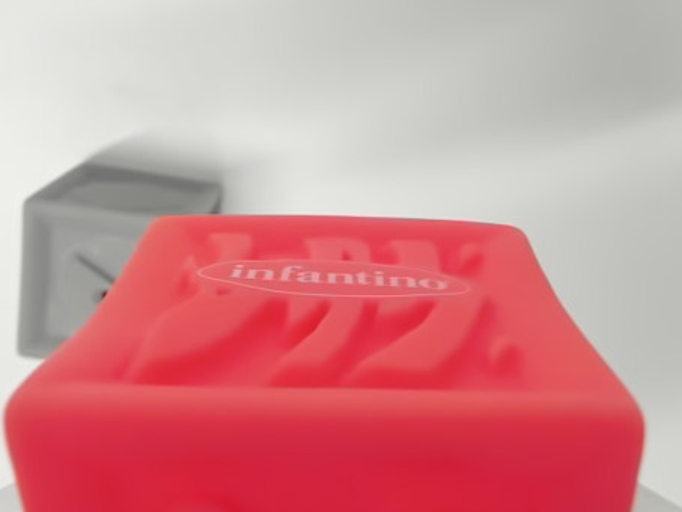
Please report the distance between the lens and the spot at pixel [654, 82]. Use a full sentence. The distance from the camera to the spot at pixel [654, 82] is 27.3 cm.
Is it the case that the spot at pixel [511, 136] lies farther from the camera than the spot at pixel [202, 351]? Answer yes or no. yes
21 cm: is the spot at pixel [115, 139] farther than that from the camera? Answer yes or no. yes
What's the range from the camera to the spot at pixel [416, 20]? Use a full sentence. The spot at pixel [416, 20] has a depth from the camera of 26.8 cm.
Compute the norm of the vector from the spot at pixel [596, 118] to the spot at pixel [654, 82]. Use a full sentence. The estimated distance from the spot at pixel [654, 82] to the spot at pixel [596, 118] is 2.3 cm.
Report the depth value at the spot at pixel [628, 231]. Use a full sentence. In camera coordinates, the spot at pixel [628, 231] has a depth of 29.1 cm.
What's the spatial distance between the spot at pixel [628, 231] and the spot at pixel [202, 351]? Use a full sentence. The real-world distance between the spot at pixel [628, 231] and the spot at pixel [202, 351] is approximately 24.7 cm.
